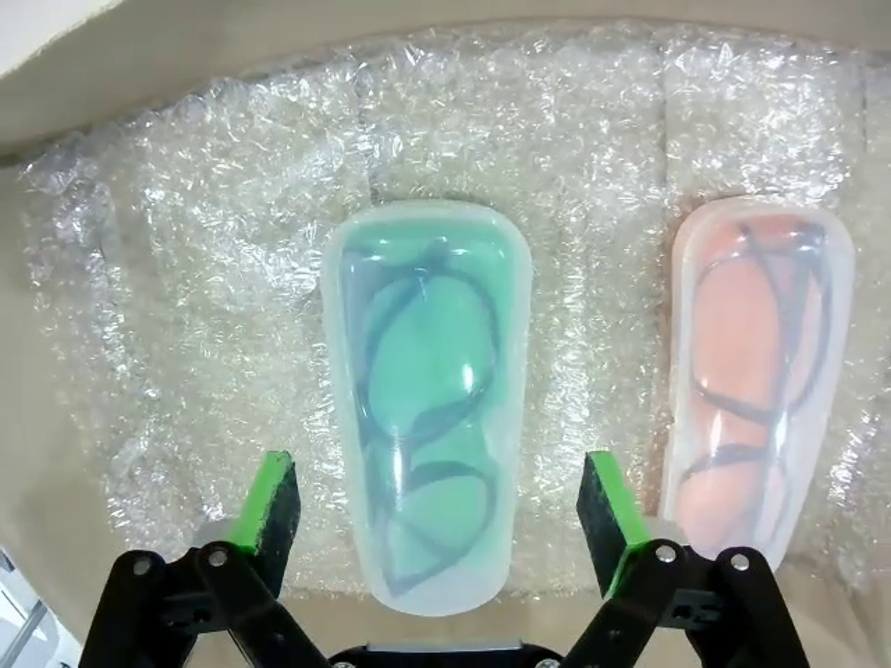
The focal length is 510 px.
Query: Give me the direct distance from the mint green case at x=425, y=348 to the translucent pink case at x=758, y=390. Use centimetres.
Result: 11.2
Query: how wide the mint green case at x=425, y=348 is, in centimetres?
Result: 6.7
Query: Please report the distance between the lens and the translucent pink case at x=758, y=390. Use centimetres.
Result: 14.6
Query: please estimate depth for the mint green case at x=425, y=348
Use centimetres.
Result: 15.6
